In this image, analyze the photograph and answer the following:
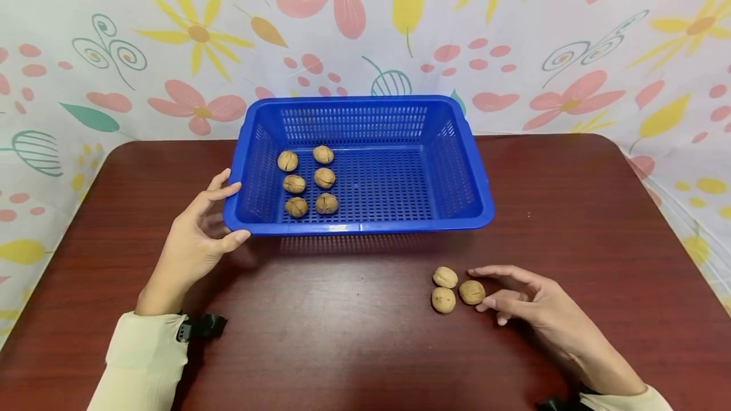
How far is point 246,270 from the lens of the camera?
41.0 centimetres

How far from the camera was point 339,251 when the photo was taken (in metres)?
0.43

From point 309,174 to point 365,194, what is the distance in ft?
0.38

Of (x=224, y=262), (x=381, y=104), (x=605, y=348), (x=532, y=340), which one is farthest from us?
(x=381, y=104)

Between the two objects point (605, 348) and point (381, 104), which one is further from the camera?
point (381, 104)

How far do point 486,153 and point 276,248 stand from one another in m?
0.48

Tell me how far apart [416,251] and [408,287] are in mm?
64

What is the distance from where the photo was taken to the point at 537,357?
1.155ft

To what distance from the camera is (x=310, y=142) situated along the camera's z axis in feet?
1.74

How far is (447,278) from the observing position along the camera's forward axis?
1.254ft

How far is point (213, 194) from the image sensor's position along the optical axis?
34.1 centimetres

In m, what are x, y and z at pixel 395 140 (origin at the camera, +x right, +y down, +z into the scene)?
(0.077, -0.142, 0.526)

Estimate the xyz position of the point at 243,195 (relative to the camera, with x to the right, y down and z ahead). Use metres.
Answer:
(-0.153, -0.015, 0.369)

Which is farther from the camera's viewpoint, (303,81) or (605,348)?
(303,81)

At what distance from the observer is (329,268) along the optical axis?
16.44 inches

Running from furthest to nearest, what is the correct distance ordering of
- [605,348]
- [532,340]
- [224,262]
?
1. [224,262]
2. [532,340]
3. [605,348]

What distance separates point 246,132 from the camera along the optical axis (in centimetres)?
41.3

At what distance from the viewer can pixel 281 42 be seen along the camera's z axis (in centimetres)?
36.0

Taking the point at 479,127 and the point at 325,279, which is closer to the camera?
the point at 325,279

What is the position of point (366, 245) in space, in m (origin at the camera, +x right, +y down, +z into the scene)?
(0.018, 0.072, 0.436)

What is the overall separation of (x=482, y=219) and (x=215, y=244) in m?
0.33

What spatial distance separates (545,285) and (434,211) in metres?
0.18

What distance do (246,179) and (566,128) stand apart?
0.60 metres
